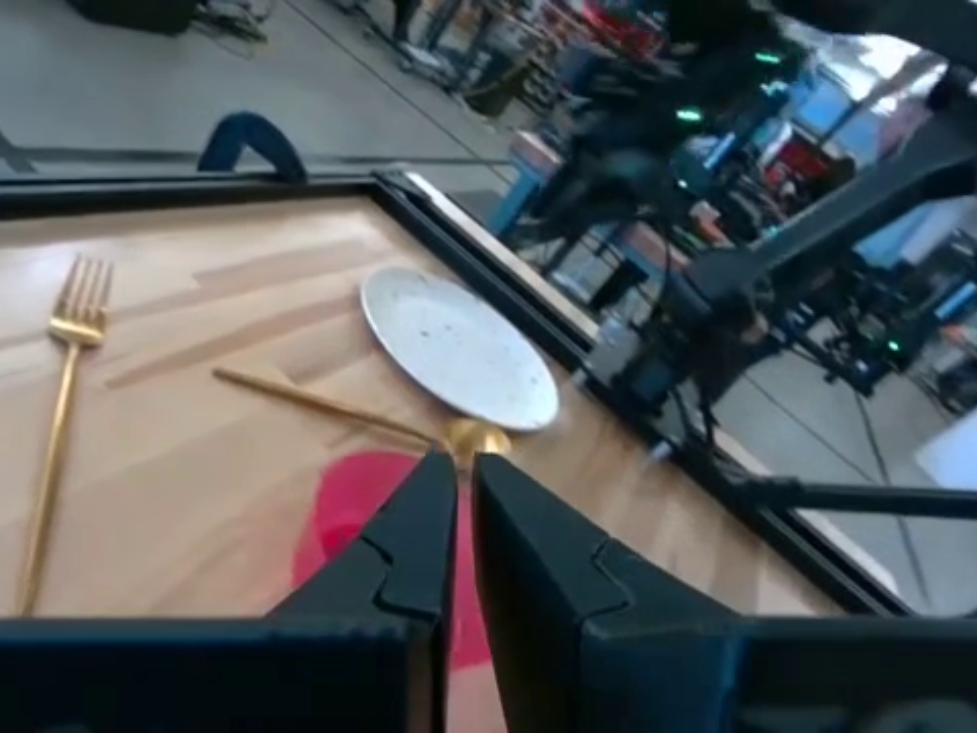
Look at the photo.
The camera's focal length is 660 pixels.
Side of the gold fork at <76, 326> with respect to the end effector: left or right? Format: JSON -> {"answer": "left"}
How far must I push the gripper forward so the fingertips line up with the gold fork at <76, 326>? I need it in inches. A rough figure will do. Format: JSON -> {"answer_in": 10}
